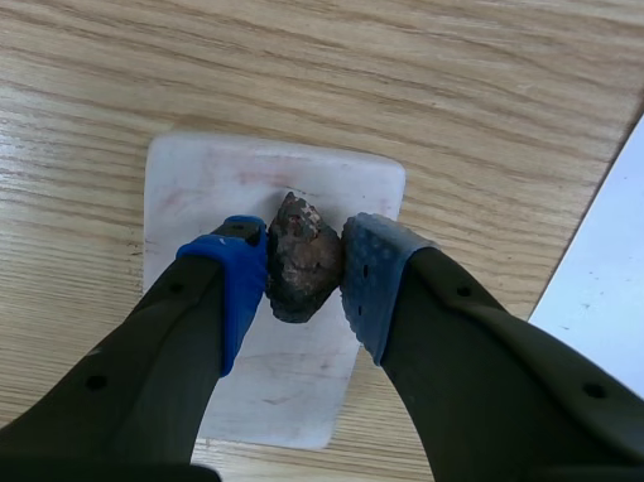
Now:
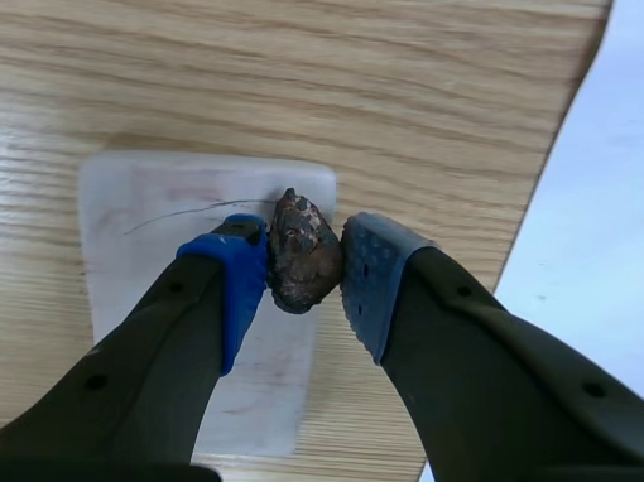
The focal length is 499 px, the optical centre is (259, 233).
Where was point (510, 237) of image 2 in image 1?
[564, 244]
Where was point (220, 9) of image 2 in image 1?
out of view
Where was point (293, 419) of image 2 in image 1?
[332, 412]
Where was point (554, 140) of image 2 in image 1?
[619, 150]
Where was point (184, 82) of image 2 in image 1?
[262, 68]
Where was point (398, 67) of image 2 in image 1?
[475, 67]
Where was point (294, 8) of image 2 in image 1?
[381, 1]
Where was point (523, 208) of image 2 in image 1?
[580, 216]
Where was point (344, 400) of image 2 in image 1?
[377, 397]
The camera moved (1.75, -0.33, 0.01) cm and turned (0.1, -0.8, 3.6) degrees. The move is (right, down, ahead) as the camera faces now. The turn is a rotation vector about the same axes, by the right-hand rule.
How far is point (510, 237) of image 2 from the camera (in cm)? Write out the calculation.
In image 1: (564, 244)
Lens distortion: small
Without the rotation = (564, 244) rotated by (-0.1, 0.8, -3.6) degrees = (574, 225)
Parallax in x = 574 - 510 = 64 px
Pixels from centre = 574 - 259 = 315 px
Depth = (focal length * move right - pixels from centre * move ahead) / parallax = (499 * 1.75 - 315 * 0.01) / 64 = (873.25 - 3.15) / 64 = 870.1 / 64 = 13.6 cm
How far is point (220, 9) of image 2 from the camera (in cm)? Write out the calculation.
In image 1: out of view, so can't triangulate
Estimated depth: about 11.0 cm
